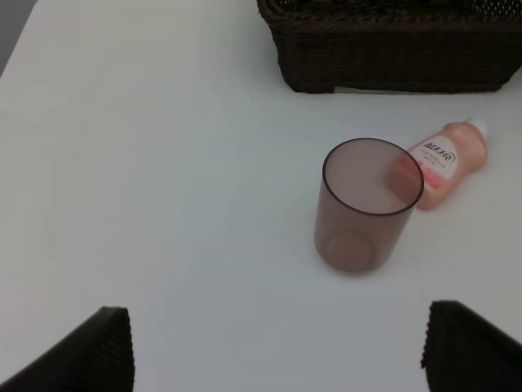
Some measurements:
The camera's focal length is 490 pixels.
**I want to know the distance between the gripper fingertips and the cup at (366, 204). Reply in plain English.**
It measures 27.2 centimeters.

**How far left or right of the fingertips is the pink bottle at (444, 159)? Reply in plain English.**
Around 15.1 centimeters right.

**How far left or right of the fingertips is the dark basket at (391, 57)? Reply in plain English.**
12.0 centimeters right or so.

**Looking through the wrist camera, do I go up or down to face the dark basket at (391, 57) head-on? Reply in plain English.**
Up in the wrist-cam view.

